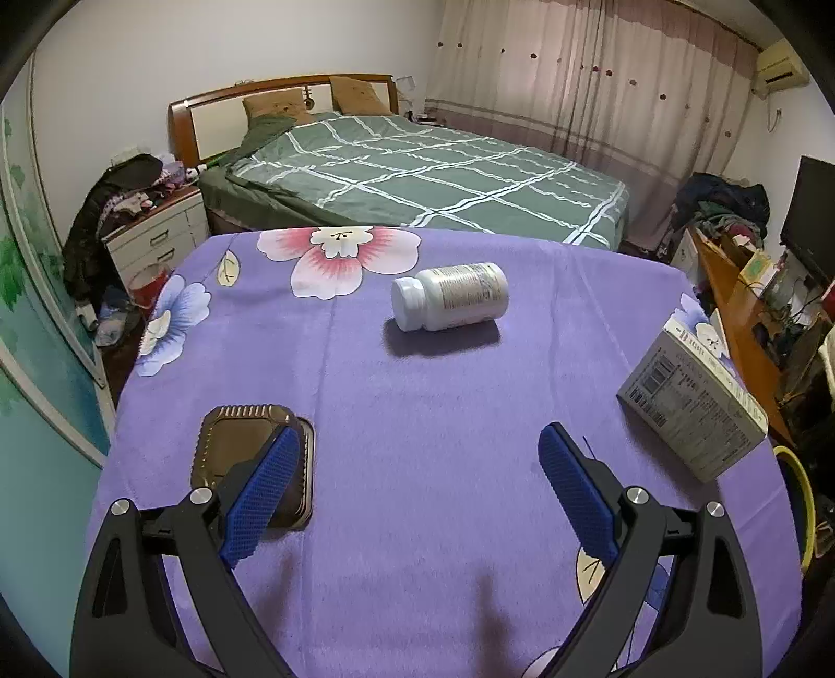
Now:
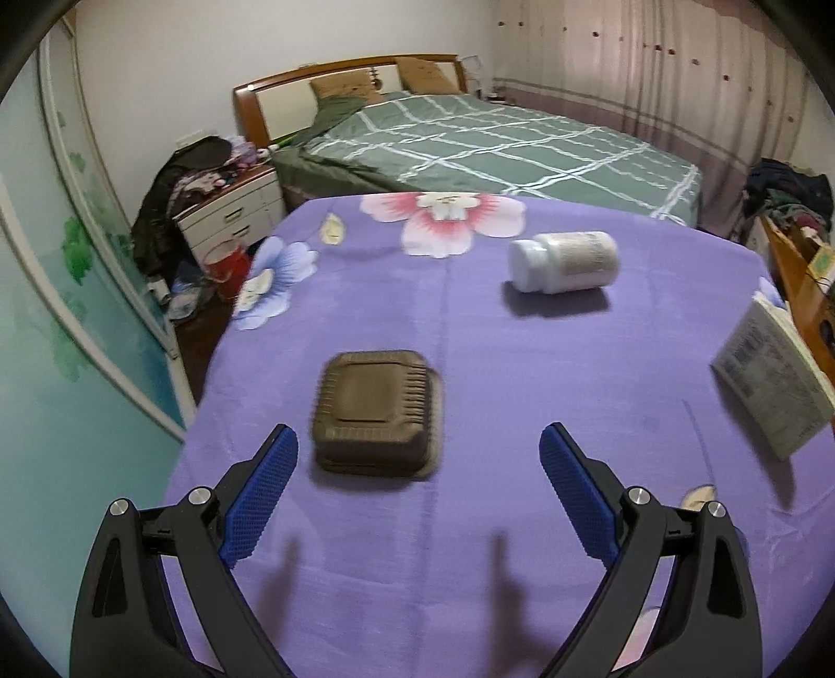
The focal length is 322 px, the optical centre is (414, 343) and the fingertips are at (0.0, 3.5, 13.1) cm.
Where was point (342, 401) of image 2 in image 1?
[215, 457]
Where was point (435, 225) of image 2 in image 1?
[326, 263]
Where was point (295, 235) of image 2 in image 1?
[195, 275]
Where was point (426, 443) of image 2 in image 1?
[300, 497]
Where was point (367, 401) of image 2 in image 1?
[237, 457]
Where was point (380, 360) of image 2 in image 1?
[250, 415]
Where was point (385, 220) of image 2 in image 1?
[278, 259]
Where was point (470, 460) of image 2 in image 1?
[342, 513]
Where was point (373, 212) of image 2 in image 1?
[268, 250]
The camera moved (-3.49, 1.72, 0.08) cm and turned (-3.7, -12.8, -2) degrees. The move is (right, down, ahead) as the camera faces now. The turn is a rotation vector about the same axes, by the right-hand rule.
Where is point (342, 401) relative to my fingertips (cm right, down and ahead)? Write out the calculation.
In image 1: (215, 457)
Lens distortion: too large to triangulate
Estimated depth ≈ 15.6 cm
Right of the camera = (x − centre x) × depth / focal length = (342 − 414) × 15.6 / 322 = -3.5 cm
Down from the camera = (y − centre y) × depth / focal length = (401 − 343) × 15.6 / 322 = 2.8 cm
Offset = (right, down, depth) − fingertips = (-3.5, 2.8, 15.6) − (0.0, 3.5, 13.1) = (-3.5, -0.7, 2.5) cm
Would the fingertips close on that exact spot? no
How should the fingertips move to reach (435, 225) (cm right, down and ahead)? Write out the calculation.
In image 1: (326, 263)
Lens distortion: too large to triangulate
Estimated depth ≈ 29.8 cm
Right of the camera ≈ 2.0 cm
Down from the camera ≈ -11.5 cm
Offset = (right, down, depth) − fingertips = (2.0, -11.5, 29.8) − (0.0, 3.5, 13.1) = (2.0, -15.0, 16.7) cm
Would the fingertips close on that exact spot? no
